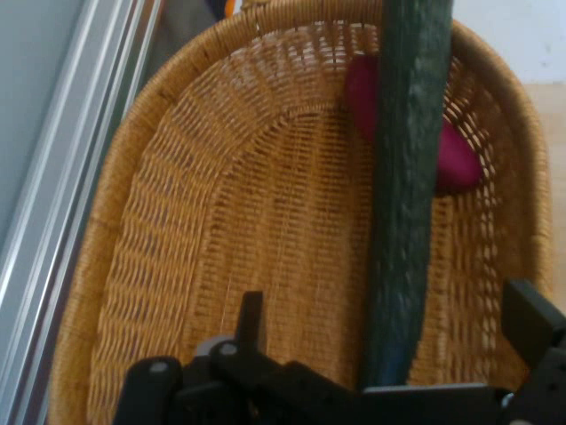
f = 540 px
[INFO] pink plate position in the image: No pink plate visible
